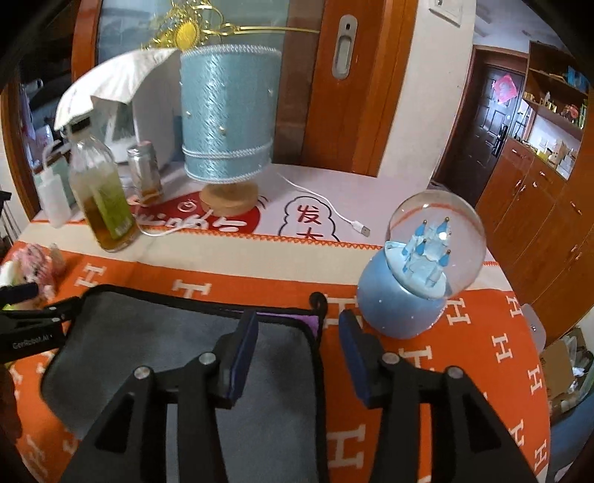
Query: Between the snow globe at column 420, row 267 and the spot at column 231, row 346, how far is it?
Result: 16.7 cm
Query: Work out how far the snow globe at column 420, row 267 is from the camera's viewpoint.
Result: 18.1 cm
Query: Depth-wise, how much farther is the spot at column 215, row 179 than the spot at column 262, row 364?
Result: 9.7 cm
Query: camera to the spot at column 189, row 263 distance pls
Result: 26.5 cm
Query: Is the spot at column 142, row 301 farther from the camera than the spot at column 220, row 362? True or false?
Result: True
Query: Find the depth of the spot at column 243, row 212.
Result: 34.8 cm
